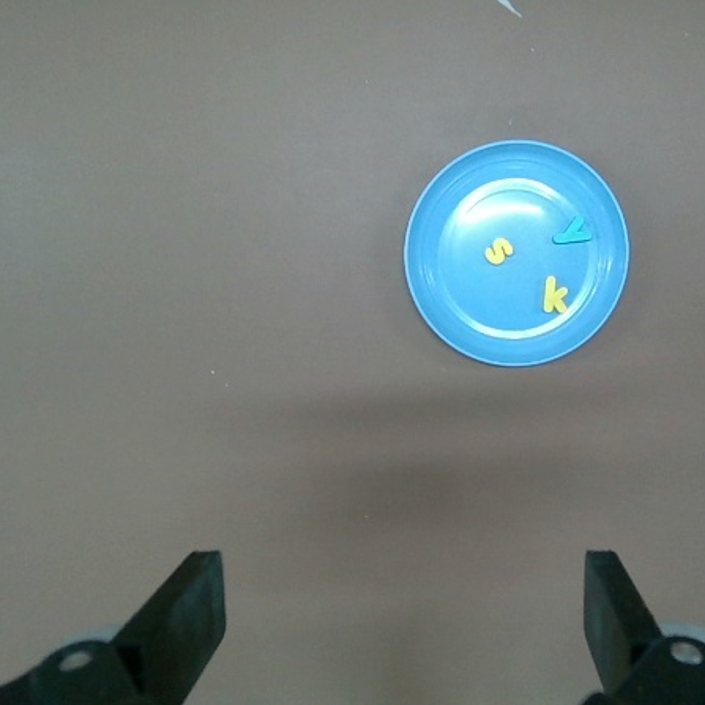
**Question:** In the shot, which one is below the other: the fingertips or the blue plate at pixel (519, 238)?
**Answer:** the fingertips

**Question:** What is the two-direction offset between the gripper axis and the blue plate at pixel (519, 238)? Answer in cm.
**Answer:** right 7.7 cm and up 11.3 cm

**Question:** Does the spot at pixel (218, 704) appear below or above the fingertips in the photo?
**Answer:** below

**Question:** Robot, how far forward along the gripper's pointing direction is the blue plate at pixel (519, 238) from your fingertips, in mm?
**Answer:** approx. 398 mm

